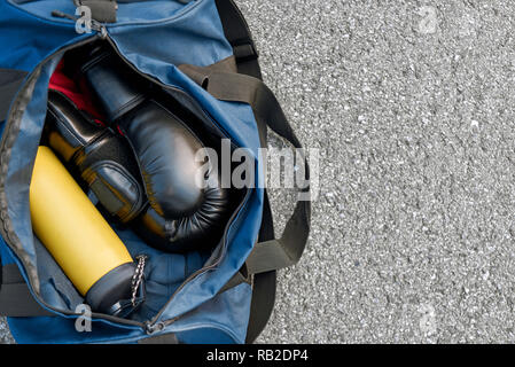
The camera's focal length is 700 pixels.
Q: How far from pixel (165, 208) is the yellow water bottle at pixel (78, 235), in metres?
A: about 0.118 m
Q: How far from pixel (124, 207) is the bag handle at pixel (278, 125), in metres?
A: about 0.239 m
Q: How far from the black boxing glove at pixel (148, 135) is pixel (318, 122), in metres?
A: about 0.295 m
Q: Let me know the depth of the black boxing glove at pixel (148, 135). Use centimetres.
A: about 90.4 cm
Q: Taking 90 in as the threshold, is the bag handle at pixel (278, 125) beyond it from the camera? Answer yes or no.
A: no
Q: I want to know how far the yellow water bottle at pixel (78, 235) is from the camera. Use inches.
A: about 35.5 in
